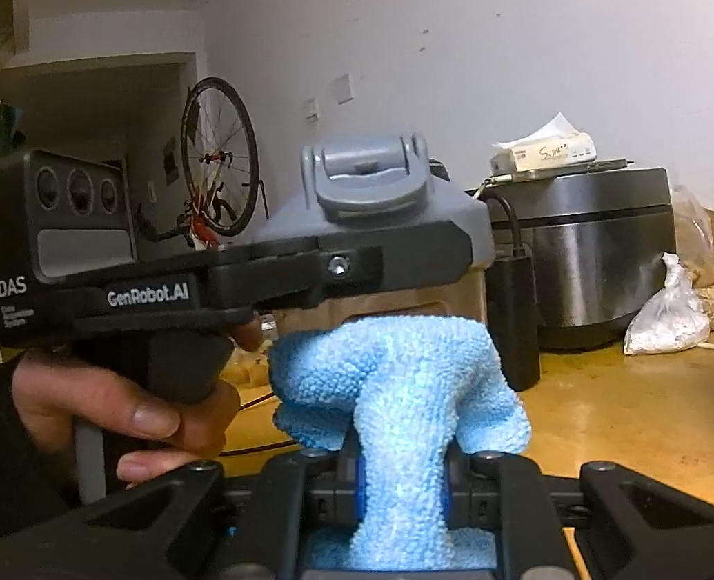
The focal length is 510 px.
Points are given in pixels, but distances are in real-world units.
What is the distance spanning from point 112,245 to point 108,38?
2862 millimetres

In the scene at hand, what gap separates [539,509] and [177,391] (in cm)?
17.0

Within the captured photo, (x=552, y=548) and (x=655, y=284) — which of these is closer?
(x=552, y=548)

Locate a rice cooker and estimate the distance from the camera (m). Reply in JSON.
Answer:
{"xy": [592, 248], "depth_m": 0.515}

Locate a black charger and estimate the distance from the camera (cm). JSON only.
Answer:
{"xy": [513, 310], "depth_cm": 45.8}

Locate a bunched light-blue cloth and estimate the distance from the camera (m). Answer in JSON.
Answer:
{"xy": [399, 379], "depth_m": 0.107}

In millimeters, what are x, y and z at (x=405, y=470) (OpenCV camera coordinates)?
(9, 35, 94)

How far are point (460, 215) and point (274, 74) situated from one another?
6.973 ft

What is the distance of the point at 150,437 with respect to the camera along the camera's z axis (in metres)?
0.19

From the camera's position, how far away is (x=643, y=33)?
810mm

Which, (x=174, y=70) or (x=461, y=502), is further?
(x=174, y=70)

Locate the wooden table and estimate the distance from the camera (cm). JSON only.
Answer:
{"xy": [675, 427], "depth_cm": 32.3}

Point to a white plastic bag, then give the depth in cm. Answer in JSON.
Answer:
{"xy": [668, 310], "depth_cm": 51.1}

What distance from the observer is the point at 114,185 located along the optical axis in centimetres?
23.7

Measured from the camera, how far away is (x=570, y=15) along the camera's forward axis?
93.7cm

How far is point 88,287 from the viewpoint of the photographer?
0.15 m

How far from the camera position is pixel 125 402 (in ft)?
0.60

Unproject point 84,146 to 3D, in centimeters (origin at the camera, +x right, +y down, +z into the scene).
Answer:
(-223.0, -116.9, 363.9)

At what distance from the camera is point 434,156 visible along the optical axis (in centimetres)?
137.7

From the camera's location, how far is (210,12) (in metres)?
2.55

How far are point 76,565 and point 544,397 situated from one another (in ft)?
1.46
